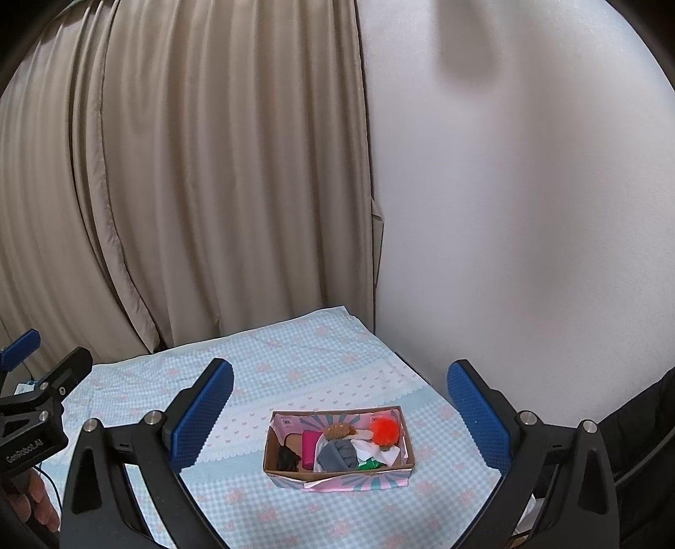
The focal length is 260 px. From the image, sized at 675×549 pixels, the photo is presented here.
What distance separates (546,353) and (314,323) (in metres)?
0.80

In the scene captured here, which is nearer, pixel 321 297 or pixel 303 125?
pixel 303 125

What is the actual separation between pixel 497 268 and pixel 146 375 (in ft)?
3.93

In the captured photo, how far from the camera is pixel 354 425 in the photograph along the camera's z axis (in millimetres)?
560

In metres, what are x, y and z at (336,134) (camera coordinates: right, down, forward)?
(-0.003, -0.603, 0.888)

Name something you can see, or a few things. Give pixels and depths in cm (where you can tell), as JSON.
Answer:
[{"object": "light blue checked sheet", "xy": [236, 503]}, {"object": "orange pom-pom", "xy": [385, 431], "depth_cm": 52.3}, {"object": "white wall", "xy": [527, 211], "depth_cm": 44.4}, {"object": "grey cloth", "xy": [338, 455], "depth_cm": 46.4}, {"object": "brown plush", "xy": [338, 431], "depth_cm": 53.3}, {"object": "small cardboard box", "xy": [270, 439], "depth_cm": 49.9}]

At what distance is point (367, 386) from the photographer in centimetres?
74.6

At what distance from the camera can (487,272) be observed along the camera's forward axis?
1.978ft

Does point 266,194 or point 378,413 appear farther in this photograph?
point 266,194

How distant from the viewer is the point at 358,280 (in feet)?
3.93

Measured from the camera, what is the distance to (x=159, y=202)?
70.4 cm

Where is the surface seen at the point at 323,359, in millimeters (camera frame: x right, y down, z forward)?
(-46, 243, 862)

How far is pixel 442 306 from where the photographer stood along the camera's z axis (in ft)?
2.62

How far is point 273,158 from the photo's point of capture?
0.86 m

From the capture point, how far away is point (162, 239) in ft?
2.48

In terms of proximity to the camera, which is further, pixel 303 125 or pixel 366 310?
pixel 366 310

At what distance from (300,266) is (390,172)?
0.53 metres

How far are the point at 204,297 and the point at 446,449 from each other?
1.01 m
